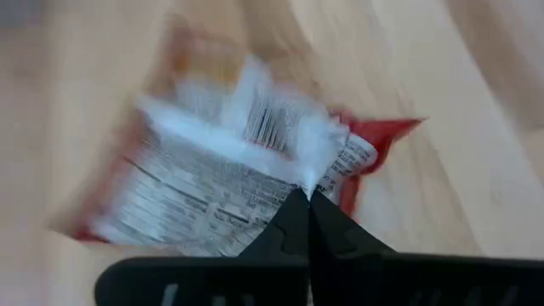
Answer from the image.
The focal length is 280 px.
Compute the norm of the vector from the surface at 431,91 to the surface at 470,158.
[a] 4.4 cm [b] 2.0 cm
a
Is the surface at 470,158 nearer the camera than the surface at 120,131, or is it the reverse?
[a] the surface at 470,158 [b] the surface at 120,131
a
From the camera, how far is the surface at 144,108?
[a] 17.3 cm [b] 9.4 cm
a
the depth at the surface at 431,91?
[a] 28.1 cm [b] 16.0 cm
b
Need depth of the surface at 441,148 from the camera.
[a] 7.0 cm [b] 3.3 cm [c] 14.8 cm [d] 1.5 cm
c
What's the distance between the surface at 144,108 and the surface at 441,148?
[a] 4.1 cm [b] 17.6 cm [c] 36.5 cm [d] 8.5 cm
b
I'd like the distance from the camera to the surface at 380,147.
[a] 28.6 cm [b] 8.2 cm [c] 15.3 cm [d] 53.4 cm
c
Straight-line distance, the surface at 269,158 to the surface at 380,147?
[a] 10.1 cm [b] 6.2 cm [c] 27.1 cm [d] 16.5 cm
b
